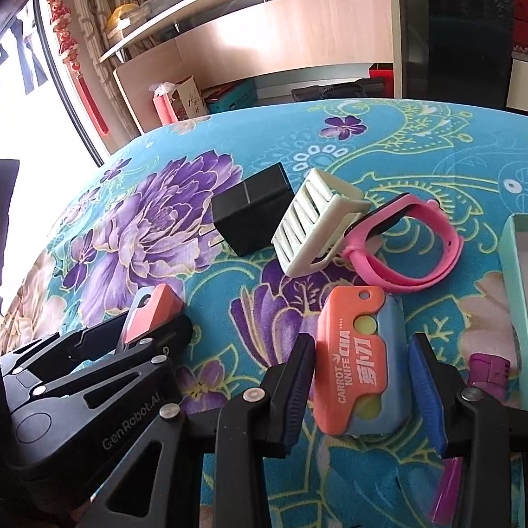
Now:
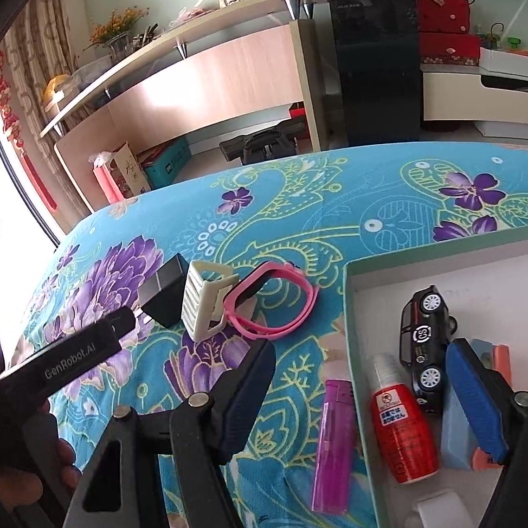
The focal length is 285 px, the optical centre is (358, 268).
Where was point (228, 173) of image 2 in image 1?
[329, 101]
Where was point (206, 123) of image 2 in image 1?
[279, 69]
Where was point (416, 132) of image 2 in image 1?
hidden
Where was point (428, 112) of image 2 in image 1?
[513, 99]
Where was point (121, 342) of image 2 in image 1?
[170, 267]
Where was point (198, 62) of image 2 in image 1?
[279, 7]
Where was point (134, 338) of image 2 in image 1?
[189, 265]
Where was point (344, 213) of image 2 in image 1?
[480, 166]
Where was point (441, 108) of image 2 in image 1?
[525, 99]
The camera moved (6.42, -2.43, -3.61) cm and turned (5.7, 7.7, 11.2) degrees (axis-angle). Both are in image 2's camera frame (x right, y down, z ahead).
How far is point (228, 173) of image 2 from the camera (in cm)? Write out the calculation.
Match in image 1: (329, 101)
Lens distortion: too large to triangulate
Estimated depth ≈ 32.9 cm
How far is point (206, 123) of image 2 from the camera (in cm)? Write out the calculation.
Match in image 1: (279, 69)
Lens distortion: too large to triangulate
Estimated depth ≈ 115.7 cm
